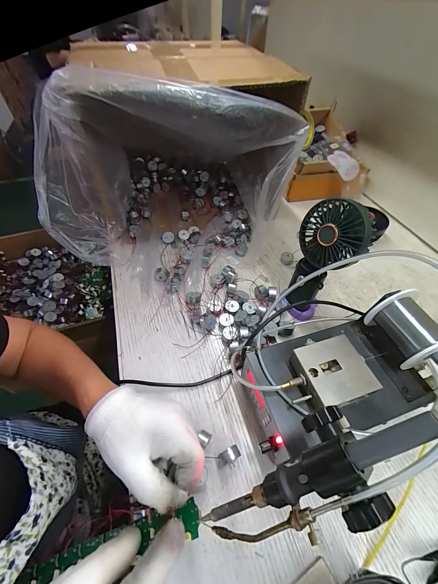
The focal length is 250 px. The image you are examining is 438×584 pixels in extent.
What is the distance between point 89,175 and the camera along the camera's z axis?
1.218 feet

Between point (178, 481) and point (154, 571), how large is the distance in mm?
54

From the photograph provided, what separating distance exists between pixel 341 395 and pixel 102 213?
0.435 metres

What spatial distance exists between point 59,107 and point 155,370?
34.0 cm

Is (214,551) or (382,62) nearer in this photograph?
(214,551)

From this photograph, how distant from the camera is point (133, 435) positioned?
0.224m

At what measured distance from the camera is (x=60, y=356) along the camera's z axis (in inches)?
12.11

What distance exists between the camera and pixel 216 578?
229mm

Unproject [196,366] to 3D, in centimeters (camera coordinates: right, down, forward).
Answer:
(-3.2, 10.5, 35.4)

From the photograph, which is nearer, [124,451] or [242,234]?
[124,451]

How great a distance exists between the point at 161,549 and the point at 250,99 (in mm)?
480

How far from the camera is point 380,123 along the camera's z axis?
61.3cm

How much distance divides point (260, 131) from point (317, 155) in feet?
0.973

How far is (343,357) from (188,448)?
0.179 metres

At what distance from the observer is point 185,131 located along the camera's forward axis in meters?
0.353

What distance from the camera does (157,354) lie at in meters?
0.363

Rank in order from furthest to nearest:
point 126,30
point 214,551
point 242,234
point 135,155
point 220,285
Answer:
point 126,30
point 135,155
point 242,234
point 220,285
point 214,551

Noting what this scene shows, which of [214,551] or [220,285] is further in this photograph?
[220,285]

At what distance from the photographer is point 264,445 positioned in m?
0.260

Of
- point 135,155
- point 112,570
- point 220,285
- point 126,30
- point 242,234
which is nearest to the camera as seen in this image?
point 112,570

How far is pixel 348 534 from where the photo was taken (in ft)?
0.824

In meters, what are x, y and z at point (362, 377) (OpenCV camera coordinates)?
(0.144, 0.085, 0.251)

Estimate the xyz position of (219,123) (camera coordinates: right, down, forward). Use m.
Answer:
(0.001, -0.225, 0.337)
